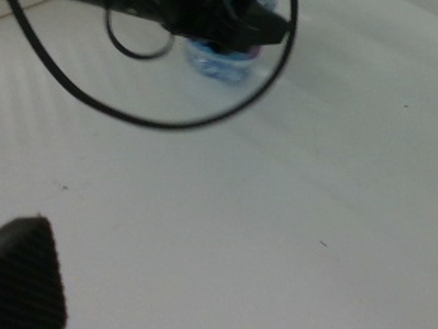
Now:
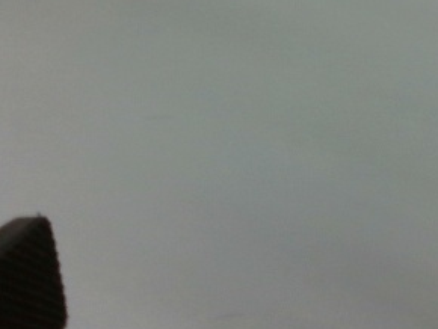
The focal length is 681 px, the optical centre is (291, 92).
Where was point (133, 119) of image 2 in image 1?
[300, 244]
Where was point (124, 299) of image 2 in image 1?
out of view
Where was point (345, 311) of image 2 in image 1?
out of view
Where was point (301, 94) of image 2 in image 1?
out of view
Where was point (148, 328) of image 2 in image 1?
out of view
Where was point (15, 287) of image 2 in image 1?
on the gripper
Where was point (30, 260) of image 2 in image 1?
on the gripper
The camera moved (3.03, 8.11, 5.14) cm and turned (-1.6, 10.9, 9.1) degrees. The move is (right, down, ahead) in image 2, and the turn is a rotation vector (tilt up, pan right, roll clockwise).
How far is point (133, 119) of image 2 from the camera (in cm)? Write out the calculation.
In image 1: (300, 244)
Lens distortion: small
With the camera's turn undone = (300, 244) rotated by (1.6, -10.9, -9.1) degrees = (193, 233)
Disparity in y = 233 - 119 = 114 px
Pixels from centre = 233 - 92 = 141 px
Depth = (focal length * move down - pixels from centre * move ahead) / disparity = (681 * 8.11 - 141 * 5.14) / 114 = (5522.91 - 724.74) / 114 = 4798.17 / 114 = 42.1 cm
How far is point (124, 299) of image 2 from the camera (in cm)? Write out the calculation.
In image 1: out of view, so can't triangulate
Depth: about 33.2 cm
